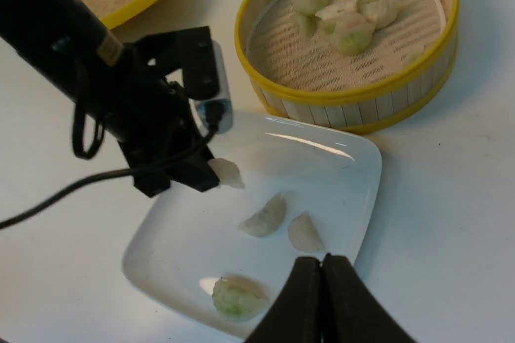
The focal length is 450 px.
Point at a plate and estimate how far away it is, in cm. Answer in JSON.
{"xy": [326, 156], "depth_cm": 50.0}
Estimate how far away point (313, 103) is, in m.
0.472
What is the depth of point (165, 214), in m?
0.513
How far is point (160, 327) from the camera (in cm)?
45.6
